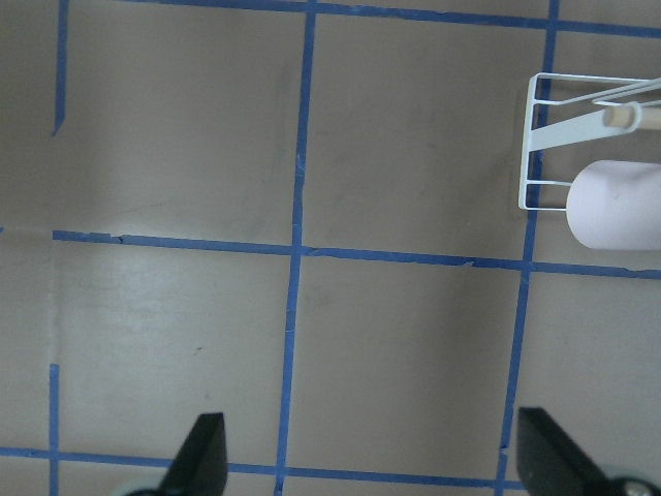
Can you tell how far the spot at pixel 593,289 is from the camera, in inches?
19.7 in.
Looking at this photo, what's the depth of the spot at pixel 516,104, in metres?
0.480 m.
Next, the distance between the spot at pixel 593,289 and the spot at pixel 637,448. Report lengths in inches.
7.3 in.
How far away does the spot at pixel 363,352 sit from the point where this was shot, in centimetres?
50.7 cm.
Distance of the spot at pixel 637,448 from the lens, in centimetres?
51.7 cm.
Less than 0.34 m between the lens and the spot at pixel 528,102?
No.
